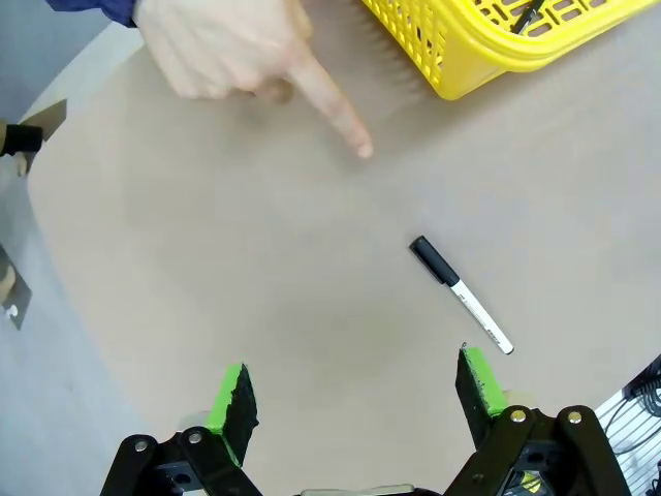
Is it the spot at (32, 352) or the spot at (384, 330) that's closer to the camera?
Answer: The spot at (384, 330).
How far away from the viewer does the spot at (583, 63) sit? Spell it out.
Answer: Twenty-eight centimetres.
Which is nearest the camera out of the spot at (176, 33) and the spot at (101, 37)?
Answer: The spot at (176, 33).
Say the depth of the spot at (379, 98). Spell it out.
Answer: Thirty-one centimetres.
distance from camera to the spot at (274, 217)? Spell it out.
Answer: Thirty-three centimetres.
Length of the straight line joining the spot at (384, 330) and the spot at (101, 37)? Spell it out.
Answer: One hundred seventy-eight centimetres.
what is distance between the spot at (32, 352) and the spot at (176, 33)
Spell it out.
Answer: One hundred ninety-eight centimetres.
